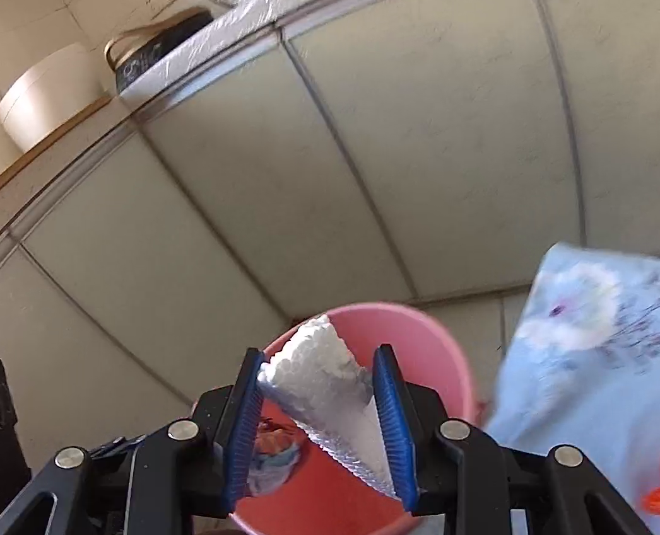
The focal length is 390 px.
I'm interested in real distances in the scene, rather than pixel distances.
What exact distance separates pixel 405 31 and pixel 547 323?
457 millimetres

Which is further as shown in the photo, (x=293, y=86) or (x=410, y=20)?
(x=293, y=86)

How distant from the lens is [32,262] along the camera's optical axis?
1.601 feet

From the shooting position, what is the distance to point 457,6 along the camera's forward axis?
44.0 centimetres

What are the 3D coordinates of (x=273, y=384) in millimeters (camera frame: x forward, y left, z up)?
(107, 16, -34)

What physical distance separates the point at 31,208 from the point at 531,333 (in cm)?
69.1

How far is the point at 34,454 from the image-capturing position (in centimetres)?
42.0

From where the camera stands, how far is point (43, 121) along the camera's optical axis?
720mm

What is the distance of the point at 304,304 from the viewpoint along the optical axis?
1005mm

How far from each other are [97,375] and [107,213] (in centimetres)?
29.5

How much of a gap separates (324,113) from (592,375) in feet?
1.83

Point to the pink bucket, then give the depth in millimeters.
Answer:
[418,334], 315 millimeters

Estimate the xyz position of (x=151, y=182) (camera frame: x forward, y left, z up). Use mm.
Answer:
(735, 371, 176)

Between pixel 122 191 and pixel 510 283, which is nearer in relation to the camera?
pixel 122 191

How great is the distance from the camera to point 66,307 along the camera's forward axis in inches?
20.99

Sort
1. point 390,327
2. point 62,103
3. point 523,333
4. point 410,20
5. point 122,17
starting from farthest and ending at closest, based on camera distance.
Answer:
point 122,17 → point 62,103 → point 410,20 → point 390,327 → point 523,333

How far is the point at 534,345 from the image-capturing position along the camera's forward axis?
9.71 inches

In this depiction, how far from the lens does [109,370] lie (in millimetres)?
585

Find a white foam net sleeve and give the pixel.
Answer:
(324, 378)
